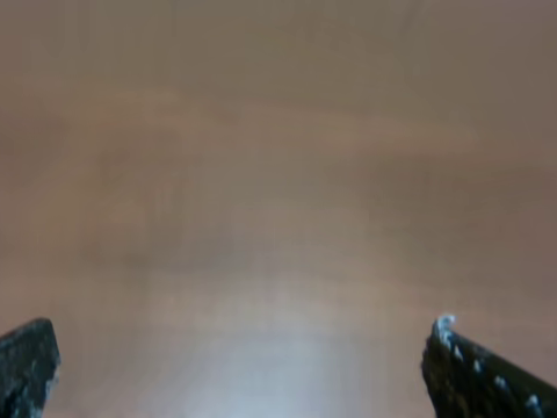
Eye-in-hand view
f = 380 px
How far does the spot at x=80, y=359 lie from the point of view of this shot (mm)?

394 mm

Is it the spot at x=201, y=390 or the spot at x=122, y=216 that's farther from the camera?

The spot at x=122, y=216

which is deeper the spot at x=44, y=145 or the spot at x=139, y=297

The spot at x=44, y=145

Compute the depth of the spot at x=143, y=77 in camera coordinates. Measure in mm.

651 mm

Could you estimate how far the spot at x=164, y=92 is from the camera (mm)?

676 mm

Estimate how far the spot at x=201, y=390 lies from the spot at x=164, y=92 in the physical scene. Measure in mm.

510 mm

